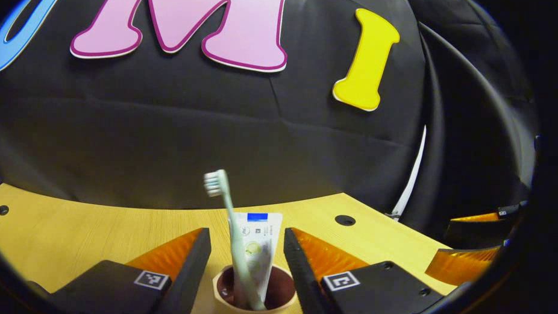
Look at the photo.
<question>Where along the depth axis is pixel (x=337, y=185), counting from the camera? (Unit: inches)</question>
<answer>21.2 in</answer>
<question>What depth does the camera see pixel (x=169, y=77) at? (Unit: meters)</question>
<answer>0.227 m</answer>
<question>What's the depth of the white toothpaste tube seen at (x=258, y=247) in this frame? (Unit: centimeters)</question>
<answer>15.0 cm</answer>
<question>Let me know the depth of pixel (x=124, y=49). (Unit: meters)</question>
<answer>0.166 m</answer>
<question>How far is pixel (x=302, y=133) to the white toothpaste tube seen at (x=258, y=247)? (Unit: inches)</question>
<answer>11.2 in</answer>
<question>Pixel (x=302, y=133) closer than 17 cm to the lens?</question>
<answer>no</answer>
